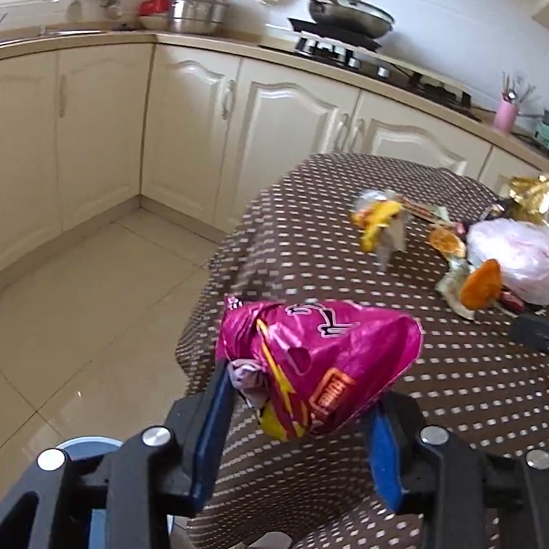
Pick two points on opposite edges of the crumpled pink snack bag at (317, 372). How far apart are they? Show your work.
Real size ≈ 4.0 cm
Edge pixels: (316, 435), (319, 303)
Size in pixels = √((319 − 316)² + (435 − 303)²) = 132 px
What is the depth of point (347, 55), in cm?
107.3
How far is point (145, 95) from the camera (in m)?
1.202
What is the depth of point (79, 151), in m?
1.042
